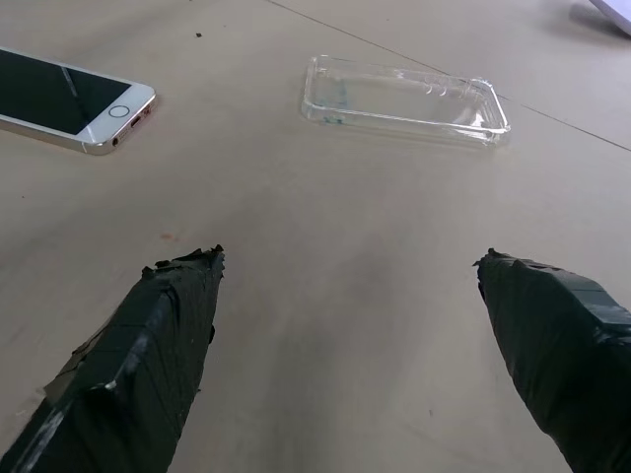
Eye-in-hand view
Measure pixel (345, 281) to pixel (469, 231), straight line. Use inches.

2.5 inches or so.

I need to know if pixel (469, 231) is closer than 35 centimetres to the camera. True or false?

true

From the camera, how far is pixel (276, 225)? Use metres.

Roughly 0.166 metres.

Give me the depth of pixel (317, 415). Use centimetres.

It's about 12.1 centimetres away.

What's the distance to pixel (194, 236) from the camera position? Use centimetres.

15.9 centimetres.

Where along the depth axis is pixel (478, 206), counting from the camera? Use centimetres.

About 18.2 centimetres from the camera.

